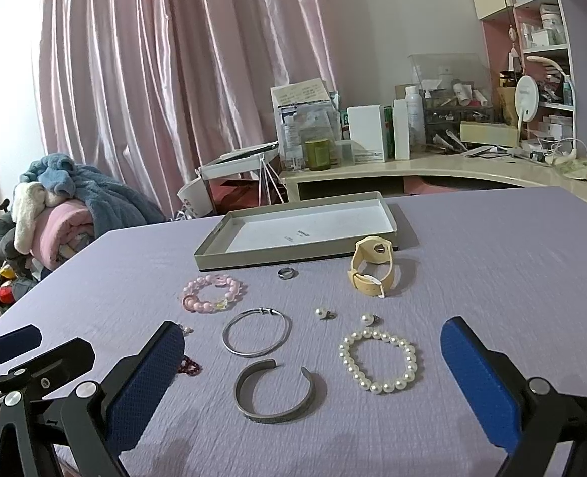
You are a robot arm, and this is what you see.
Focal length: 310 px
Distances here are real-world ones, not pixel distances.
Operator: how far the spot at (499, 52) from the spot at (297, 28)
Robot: 91.0 cm
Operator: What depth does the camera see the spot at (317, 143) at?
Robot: 92.9 cm
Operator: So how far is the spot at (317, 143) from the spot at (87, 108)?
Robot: 127.5 cm
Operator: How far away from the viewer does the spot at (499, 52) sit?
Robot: 96.4 cm
